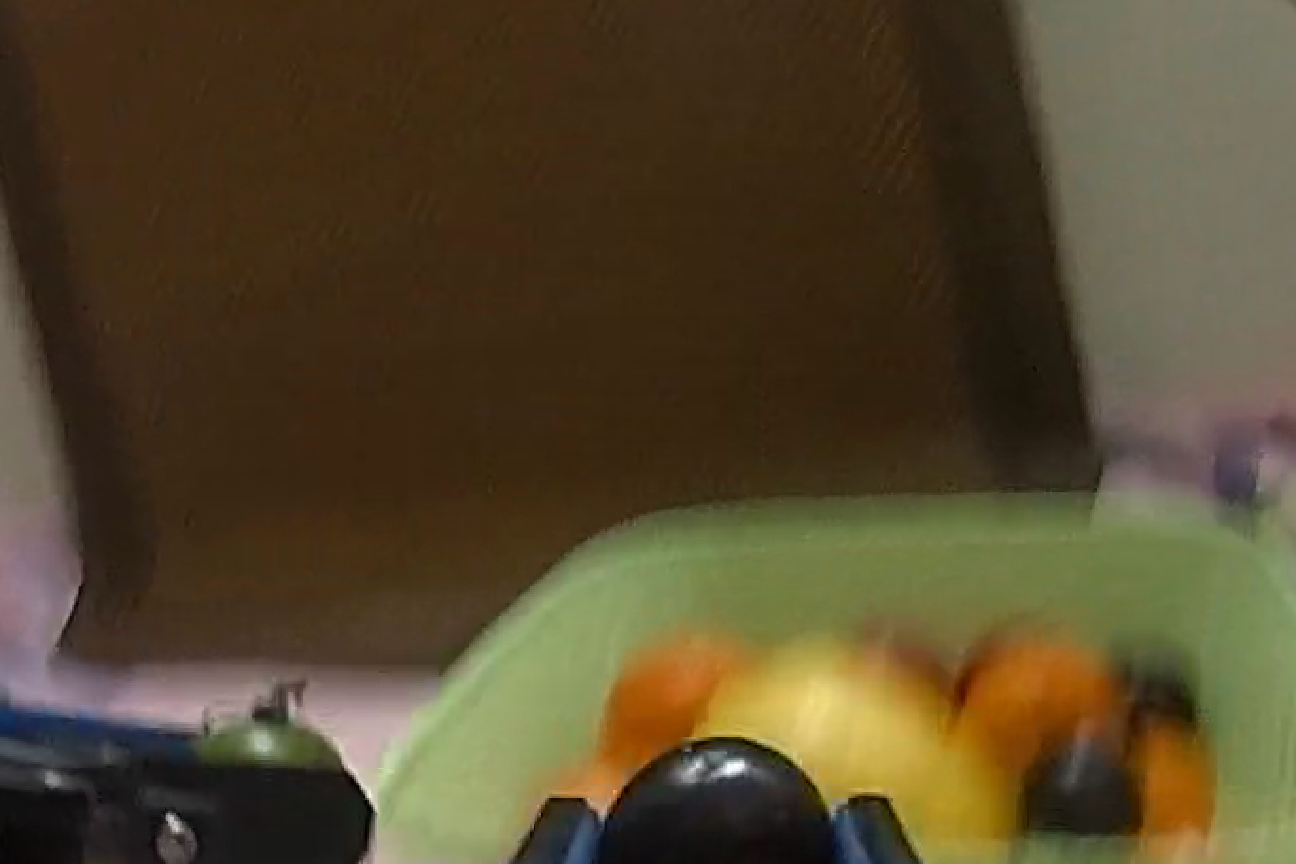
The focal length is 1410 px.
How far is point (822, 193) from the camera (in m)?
0.447
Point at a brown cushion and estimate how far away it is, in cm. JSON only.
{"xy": [506, 108], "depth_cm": 45.5}
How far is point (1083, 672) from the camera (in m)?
0.299
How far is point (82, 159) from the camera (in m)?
0.491
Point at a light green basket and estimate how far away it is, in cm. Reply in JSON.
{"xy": [935, 570], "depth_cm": 35.9}
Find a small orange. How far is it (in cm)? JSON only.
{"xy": [642, 698], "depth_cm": 29.3}
